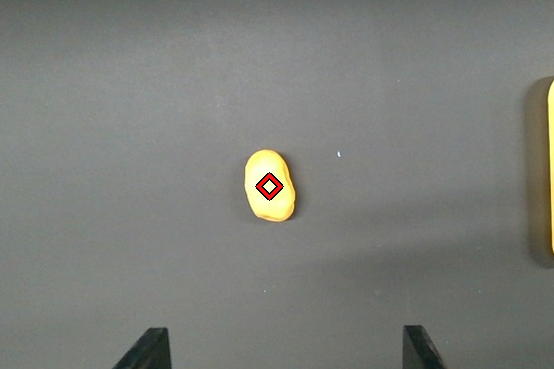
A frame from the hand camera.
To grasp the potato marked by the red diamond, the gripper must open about 6.2 centimeters.
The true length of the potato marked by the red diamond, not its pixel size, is 9.4 centimeters.
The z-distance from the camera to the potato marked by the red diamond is 50.5 centimeters.
